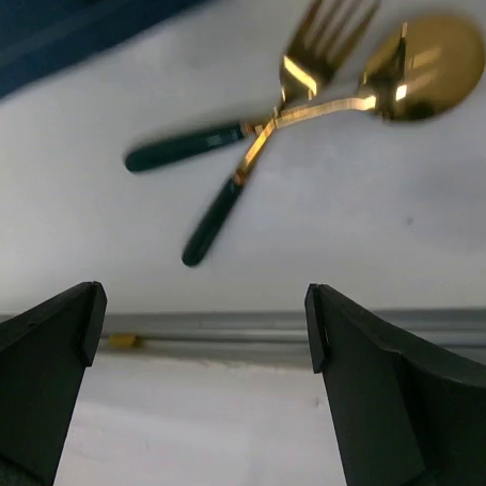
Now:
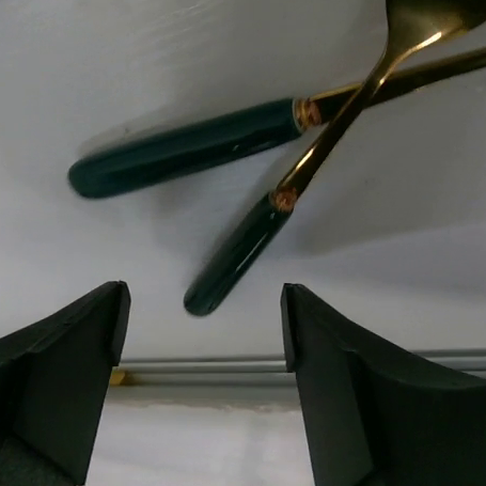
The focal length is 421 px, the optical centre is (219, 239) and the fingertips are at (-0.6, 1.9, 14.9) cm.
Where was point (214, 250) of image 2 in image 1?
[200, 215]
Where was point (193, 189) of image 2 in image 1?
[190, 171]
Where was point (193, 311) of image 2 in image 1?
[187, 263]
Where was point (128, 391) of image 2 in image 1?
[137, 350]
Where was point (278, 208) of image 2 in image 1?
[236, 186]
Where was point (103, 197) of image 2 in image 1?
[141, 173]
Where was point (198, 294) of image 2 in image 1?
[190, 249]
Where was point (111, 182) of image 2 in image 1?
[147, 160]
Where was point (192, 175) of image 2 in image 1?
[190, 162]
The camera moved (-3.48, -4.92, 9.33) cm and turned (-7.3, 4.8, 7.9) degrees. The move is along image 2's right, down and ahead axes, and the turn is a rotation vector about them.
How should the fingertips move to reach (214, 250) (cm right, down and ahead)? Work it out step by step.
Match in image 1: (200, 215)
Lens distortion: small
Corrected for the turn = (200, 215) rotated by (7.3, -4.8, -7.9) degrees = (157, 166)
Disparity in y = 166 - 250 = -84 px
Pixels from centre = 166 - 239 = -73 px
Depth = (focal length * move down - pixels from centre * move ahead) / disparity = (421 * (-4.92) - (-73) * 9.33) / (-84) = (-2071.32 - (-681.09)) / (-84) = -1390.23 / (-84) = 16.6 cm
Right of the camera = (x - centre x) * depth / focal length = (214 - 219) * 16.6 / 421 = -0.2 cm
Down from the camera = (y - centre y) * depth / focal length = (250 - 239) * 16.6 / 421 = 0.4 cm
From the fingertips = (right, down, depth) - fingertips = (-0.2, 0.4, 16.6) - (-0.6, 1.9, 14.9) = (0.4, -1.5, 1.7) cm
Between the fingers? no
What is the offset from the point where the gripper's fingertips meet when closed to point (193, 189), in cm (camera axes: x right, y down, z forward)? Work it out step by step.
Match in image 1: (190, 171)
Lens distortion: small
Corrected for the turn = (190, 171) rotated by (7.3, -4.8, -7.9) degrees = (140, 121)
Disparity in y = 121 - 189 = -68 px
Pixels from centre = 121 - 239 = -118 px
Depth = (focal length * move down - pixels from centre * move ahead) / disparity = (421 * (-4.92) - (-118) * 9.33) / (-68) = (-2071.32 - (-1100.94)) / (-68) = -970.38 / (-68) = 14.3 cm
Right of the camera = (x - centre x) * depth / focal length = (193 - 219) * 14.3 / 421 = -0.9 cm
Down from the camera = (y - centre y) * depth / focal length = (189 - 239) * 14.3 / 421 = -1.7 cm
From the fingertips = (right, down, depth) - fingertips = (-0.9, -1.7, 14.3) - (-0.6, 1.9, 14.9) = (-0.3, -3.6, -0.6) cm
Between the fingers? no
